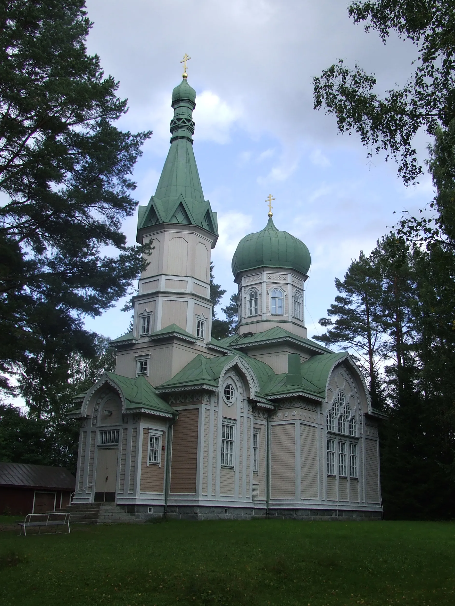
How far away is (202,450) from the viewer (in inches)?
863

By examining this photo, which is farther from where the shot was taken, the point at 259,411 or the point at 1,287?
the point at 259,411

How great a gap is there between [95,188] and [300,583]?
995 cm

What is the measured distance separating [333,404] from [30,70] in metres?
18.5

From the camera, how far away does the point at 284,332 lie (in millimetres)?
29522

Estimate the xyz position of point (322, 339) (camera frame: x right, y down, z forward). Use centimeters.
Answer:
(595, 231, 3979)

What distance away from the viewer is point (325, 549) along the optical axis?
45.4 feet

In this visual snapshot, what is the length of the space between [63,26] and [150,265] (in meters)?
12.4

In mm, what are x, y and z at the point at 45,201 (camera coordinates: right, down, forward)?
(-4236, -2363, 14755)

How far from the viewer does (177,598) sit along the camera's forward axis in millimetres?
10196

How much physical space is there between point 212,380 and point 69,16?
12452mm

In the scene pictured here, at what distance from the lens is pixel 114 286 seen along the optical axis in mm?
16200

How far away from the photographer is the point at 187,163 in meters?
27.9

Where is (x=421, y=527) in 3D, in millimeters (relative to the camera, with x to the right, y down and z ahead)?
(6232, 7208, 20419)

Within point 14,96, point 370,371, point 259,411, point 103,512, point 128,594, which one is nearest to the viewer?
point 128,594

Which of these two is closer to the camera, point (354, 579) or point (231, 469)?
point (354, 579)

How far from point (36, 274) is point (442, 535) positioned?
1300 centimetres

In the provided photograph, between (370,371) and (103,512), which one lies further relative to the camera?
(370,371)

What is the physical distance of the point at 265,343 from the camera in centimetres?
2912

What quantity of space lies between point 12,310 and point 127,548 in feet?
19.1

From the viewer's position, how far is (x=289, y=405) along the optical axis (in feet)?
84.1

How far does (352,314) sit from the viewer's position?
127 ft

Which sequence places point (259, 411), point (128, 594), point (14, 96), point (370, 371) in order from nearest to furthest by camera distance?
point (128, 594) → point (14, 96) → point (259, 411) → point (370, 371)
